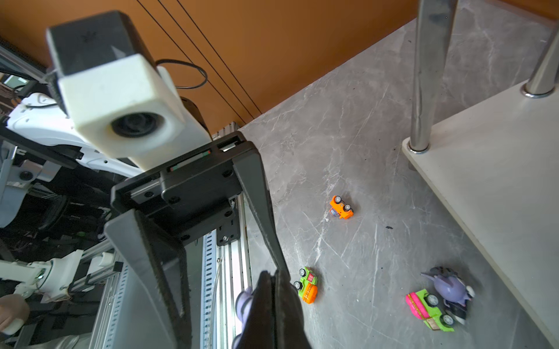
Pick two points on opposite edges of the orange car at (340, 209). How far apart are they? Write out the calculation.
Actual size ~ 4.4 cm
Edge pixels: (331, 201), (349, 217)
Size in pixels = sqrt((349 - 331)**2 + (217 - 201)**2) = 24 px
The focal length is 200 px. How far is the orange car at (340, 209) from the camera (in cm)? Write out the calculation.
Distance = focal length * actual size / size in pixels = 200 * 4.4 / 24 = 36.7 cm
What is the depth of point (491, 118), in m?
0.29
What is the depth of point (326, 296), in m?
0.35
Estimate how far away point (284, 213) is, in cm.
46.2
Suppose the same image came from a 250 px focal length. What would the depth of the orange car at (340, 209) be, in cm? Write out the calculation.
Distance = focal length * actual size / size in pixels = 250 * 4.4 / 24 = 45.8 cm
